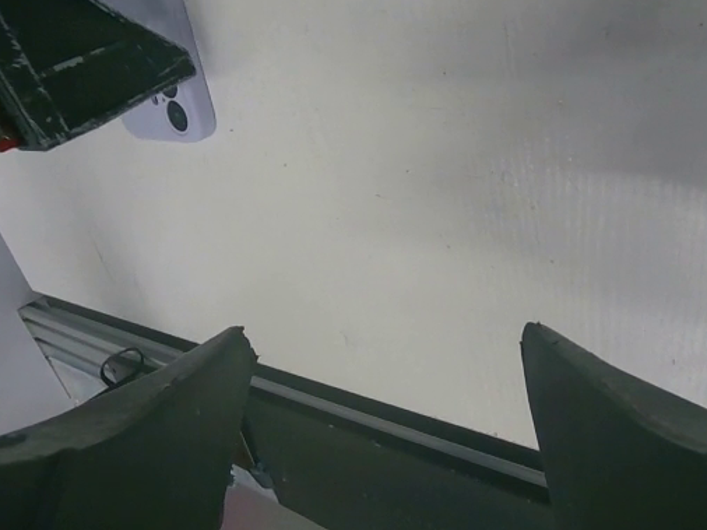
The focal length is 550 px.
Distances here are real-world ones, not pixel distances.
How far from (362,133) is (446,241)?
60mm

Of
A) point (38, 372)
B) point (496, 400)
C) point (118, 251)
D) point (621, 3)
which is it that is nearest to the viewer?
point (621, 3)

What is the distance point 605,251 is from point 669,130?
0.049 meters

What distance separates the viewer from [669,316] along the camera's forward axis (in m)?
0.192

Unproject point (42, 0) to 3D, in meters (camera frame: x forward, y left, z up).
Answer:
(0.207, 0.113, 0.097)

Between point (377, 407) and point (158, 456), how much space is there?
0.252 meters

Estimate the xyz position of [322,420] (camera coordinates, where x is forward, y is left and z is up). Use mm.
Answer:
(377, 21, -107)

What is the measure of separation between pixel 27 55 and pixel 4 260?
0.584m

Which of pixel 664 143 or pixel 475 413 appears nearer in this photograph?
pixel 664 143

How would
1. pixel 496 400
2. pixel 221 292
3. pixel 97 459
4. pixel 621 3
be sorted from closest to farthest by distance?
pixel 97 459
pixel 621 3
pixel 496 400
pixel 221 292

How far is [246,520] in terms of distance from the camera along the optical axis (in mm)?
568

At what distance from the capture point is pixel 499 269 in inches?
9.05

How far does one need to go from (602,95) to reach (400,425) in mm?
226

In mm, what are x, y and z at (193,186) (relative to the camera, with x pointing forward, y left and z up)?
(339, 97, 47)

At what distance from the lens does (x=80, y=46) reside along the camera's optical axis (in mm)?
218

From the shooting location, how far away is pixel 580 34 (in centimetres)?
16.8

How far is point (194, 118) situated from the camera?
0.955 ft

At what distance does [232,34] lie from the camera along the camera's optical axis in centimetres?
25.9

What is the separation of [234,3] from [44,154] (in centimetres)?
27.3

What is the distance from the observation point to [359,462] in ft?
1.215

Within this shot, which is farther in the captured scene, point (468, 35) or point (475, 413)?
point (475, 413)

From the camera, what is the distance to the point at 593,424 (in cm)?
9.3

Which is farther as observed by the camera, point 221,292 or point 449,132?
point 221,292
